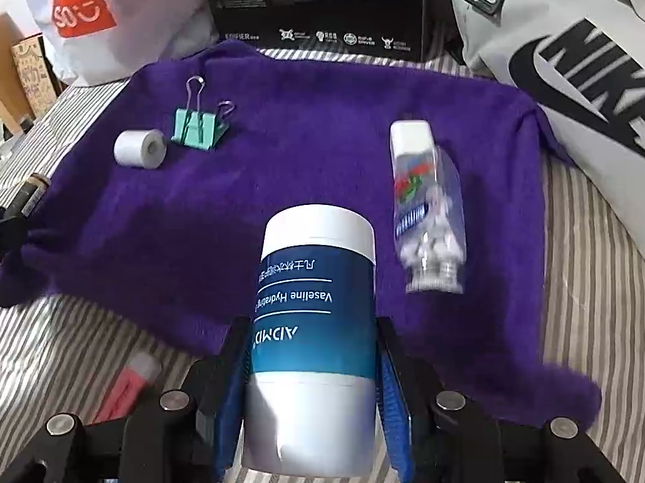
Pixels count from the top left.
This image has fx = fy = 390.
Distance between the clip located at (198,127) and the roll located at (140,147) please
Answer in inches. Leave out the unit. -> 1.8
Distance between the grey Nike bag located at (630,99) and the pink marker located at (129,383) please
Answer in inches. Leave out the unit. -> 12.4
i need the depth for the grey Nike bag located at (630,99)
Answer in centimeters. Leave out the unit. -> 14.7
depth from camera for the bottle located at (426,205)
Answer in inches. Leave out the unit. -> 7.2
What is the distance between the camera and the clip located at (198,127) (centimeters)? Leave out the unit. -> 27.3
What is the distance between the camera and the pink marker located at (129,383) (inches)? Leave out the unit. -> 7.2
